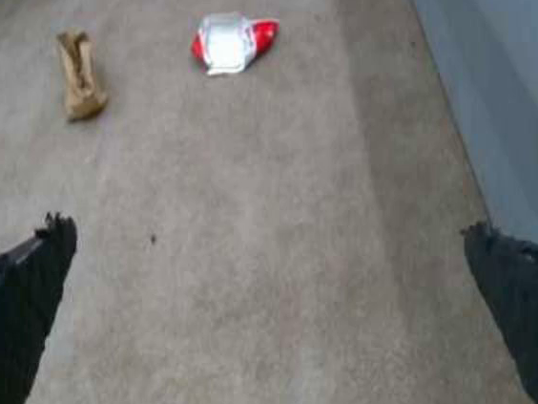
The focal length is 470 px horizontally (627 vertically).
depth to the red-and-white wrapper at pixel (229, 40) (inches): 32.3
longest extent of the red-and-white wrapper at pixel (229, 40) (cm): 14.8
